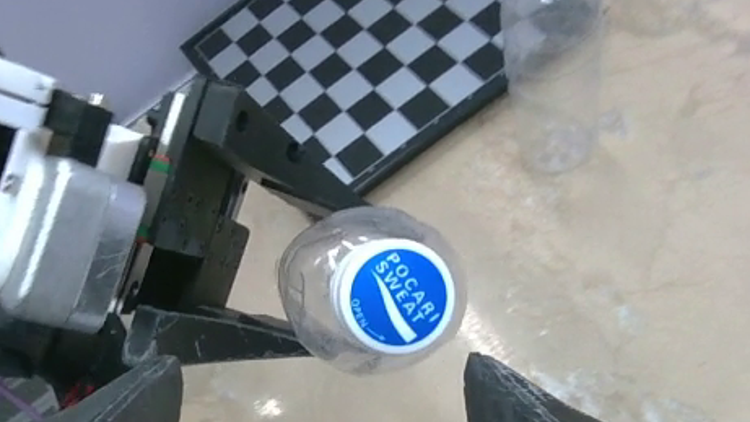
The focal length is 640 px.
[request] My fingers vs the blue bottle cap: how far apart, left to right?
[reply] Right 1.8 cm
